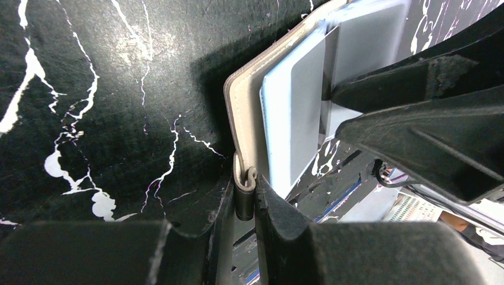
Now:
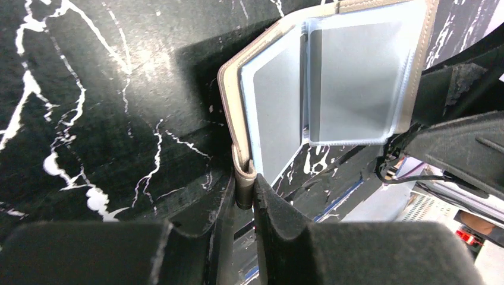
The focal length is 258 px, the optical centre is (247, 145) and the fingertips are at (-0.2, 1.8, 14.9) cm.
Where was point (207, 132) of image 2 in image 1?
[223, 131]
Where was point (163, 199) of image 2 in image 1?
[174, 204]
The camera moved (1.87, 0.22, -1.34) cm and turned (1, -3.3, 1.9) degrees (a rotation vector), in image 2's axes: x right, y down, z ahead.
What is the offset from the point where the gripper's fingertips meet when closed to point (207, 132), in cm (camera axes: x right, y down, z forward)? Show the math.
Match in image 1: (223, 131)
Lens distortion: small
Corrected for the turn = (223, 131) rotated by (-1, 3.3, -1.9) degrees = (238, 136)
Shift in x = 238 − 207 = 31 px
Pixels from centre = 238 − 247 = -9 px
Depth = (focal length × move right − pixels from centre × move ahead) ÷ shift = (258 × 1.87 − (-9) × (-1.34)) ÷ 31 = (482.46 − 12.06) ÷ 31 = 470.4 ÷ 31 = 15.2 cm
Right of the camera = (x − centre x) × depth ÷ focal length = (207 − 247) × 15.2 ÷ 258 = -2.4 cm
Down from the camera = (y − centre y) × depth ÷ focal length = (132 − 145) × 15.2 ÷ 258 = -0.8 cm
From the fingertips = (right, down, depth) − fingertips = (-2.4, -0.8, 15.2) − (-0.2, 1.8, 14.9) = (-2.2, -2.6, 0.3) cm
Would closing now pinch that exact spot? no
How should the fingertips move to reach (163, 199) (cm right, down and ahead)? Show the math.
Match in image 1: (174, 204)
Lens distortion: small
Corrected for the turn = (174, 204) rotated by (-1, 3.3, -1.9) degrees = (192, 210)
Shift in x = 192 − 163 = 29 px
Pixels from centre = 192 − 247 = -55 px
Depth = (focal length × move right − pixels from centre × move ahead) ÷ shift = (258 × 1.87 − (-55) × (-1.34)) ÷ 29 = (482.46 − 73.7) ÷ 29 = 408.76 ÷ 29 = 14.1 cm
Right of the camera = (x − centre x) × depth ÷ focal length = (163 − 247) × 14.1 ÷ 258 = -4.6 cm
Down from the camera = (y − centre y) × depth ÷ focal length = (199 − 145) × 14.1 ÷ 258 = 3.0 cm
From the fingertips = (right, down, depth) − fingertips = (-4.6, 3.0, 14.1) − (-0.2, 1.8, 14.9) = (-4.4, 1.2, -0.8) cm
Would closing now pinch that exact spot? maybe
